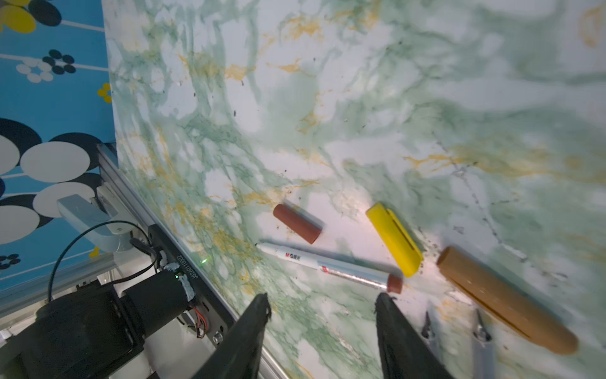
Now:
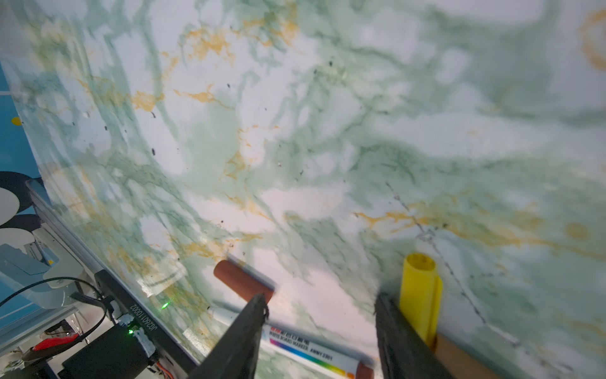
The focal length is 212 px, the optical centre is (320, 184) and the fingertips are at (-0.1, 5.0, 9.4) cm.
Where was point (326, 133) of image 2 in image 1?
[389, 94]
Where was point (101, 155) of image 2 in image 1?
[182, 118]
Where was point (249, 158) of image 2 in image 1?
[320, 115]
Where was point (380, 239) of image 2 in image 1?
[421, 177]
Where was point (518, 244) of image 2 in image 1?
[530, 175]
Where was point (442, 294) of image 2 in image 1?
[467, 221]
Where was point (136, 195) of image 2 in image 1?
[208, 152]
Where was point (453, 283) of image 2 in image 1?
[477, 211]
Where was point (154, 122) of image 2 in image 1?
[241, 89]
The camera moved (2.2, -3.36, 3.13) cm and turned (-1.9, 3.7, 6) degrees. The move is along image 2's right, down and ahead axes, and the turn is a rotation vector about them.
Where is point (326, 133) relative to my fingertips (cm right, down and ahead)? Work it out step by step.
Same point in image 1: (389, 94)
Lens distortion: small, but non-square pixels can throw off triangulation
Estimated depth: about 8.3 cm
Right of the camera = (x - centre x) * depth / focal length = (326 - 320) * 8.3 / 212 = 0.2 cm
Down from the camera = (y - centre y) * depth / focal length = (133 - 184) * 8.3 / 212 = -2.0 cm
From the fingertips = (right, down, depth) - fingertips = (0.2, -2.0, 8.3) - (-0.1, 5.0, 9.4) = (0.3, -7.0, -1.1) cm
Is that point where the fingertips would close? no
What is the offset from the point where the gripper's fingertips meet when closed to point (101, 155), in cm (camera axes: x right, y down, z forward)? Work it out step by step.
Same point in image 1: (182, 118)
Lens distortion: small
Corrected for the turn = (182, 118) rotated by (1.9, -3.7, -6) degrees = (153, 123)
Shift in x = 153 - 101 = 52 px
Pixels from centre = 153 - 320 = -167 px
Depth = (focal length * move right - pixels from centre * move ahead) / shift = (212 * 2.2 - (-167) * 3.13) / 52 = (466.4 - (-522.71)) / 52 = 989.11 / 52 = 19.0 cm
Right of the camera: about -19.8 cm
Down from the camera: about -2.4 cm
From the fingertips = (right, down, depth) - fingertips = (-19.8, -2.4, 19.0) - (-0.1, 5.0, 9.4) = (-19.7, -7.4, 9.6) cm
Is that point where the fingertips would close? no
